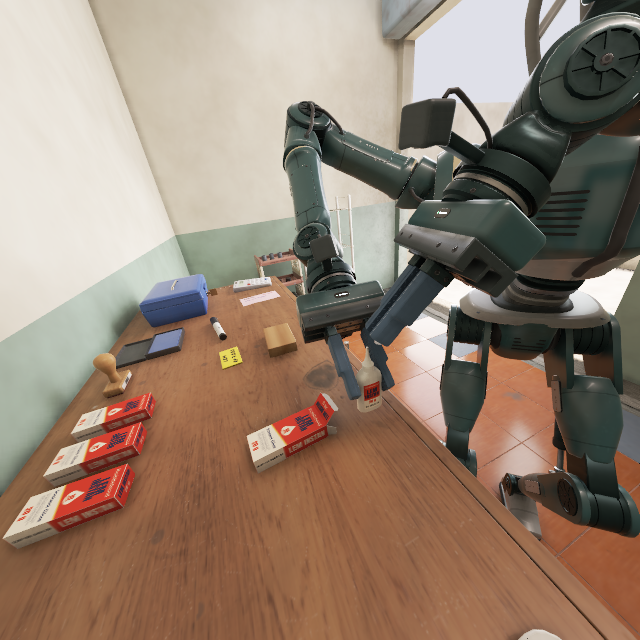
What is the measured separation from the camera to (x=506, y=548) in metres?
0.20

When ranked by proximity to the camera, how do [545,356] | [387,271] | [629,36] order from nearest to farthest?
[629,36] < [545,356] < [387,271]

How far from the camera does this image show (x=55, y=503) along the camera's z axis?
0.26 m

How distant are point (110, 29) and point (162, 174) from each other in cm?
79.0

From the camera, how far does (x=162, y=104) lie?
1.74m

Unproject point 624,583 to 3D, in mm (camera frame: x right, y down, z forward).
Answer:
(910, 787, 726)

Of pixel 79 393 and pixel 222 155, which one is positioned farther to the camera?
pixel 222 155

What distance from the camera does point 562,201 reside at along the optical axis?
1.229 feet

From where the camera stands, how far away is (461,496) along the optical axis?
9.56 inches

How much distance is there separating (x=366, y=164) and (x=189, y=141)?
6.794ft

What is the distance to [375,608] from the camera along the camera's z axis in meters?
0.18

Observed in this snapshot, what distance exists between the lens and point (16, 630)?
0.647 feet

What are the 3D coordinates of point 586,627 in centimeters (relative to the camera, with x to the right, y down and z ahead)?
(18.2, 21.0, 16.6)

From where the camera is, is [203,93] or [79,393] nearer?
[79,393]

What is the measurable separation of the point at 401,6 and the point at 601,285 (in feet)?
10.06

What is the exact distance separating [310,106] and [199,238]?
2.01 metres

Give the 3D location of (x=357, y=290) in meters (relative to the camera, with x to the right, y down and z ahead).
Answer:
(0.047, -0.037, 0.305)

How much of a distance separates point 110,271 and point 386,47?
2.89 m

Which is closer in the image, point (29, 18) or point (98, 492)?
point (98, 492)

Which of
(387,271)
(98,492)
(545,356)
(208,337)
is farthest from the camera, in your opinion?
(387,271)

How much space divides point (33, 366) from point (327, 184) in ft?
8.11

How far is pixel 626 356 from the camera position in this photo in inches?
53.44

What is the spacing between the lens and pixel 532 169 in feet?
0.52
